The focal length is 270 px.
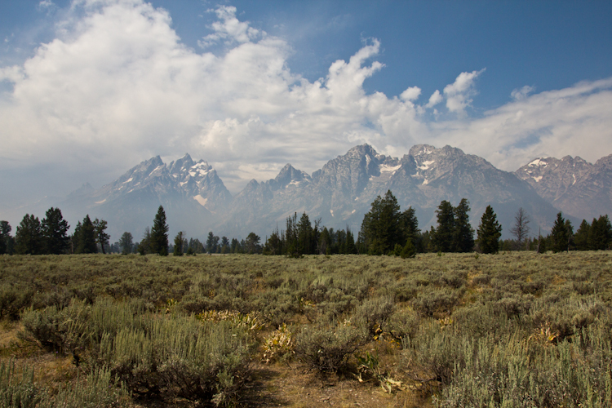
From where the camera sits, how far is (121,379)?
11.9 ft

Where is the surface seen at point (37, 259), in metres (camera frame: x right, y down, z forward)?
(-23.28, 4.85, 23.44)

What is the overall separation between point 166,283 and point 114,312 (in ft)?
19.1

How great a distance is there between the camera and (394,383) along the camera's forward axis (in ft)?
13.1

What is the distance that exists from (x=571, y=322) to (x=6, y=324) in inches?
463

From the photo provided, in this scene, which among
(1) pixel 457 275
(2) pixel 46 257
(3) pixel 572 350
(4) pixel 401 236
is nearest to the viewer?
(3) pixel 572 350

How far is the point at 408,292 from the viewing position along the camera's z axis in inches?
353

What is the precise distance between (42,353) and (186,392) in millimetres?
3429

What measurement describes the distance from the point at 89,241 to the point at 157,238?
16.1 meters

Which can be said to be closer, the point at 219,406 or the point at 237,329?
the point at 219,406

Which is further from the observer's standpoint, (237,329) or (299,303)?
(299,303)

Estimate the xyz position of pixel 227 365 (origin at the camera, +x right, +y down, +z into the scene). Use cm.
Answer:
(-108, 221, 370)

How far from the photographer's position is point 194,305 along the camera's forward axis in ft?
24.6

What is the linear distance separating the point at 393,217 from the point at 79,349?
51.2 metres

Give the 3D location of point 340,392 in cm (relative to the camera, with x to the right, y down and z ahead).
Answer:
(52, 284, 405)

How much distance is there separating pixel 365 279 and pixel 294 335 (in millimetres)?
6013

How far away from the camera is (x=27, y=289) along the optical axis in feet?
24.7

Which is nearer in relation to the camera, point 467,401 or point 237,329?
point 467,401

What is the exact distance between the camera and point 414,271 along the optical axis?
561 inches

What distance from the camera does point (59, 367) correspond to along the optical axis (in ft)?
14.0

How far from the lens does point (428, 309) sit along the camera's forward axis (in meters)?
7.17

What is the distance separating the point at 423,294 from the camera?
8078mm

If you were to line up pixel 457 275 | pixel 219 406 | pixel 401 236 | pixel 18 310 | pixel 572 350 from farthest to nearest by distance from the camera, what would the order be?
pixel 401 236
pixel 457 275
pixel 18 310
pixel 572 350
pixel 219 406
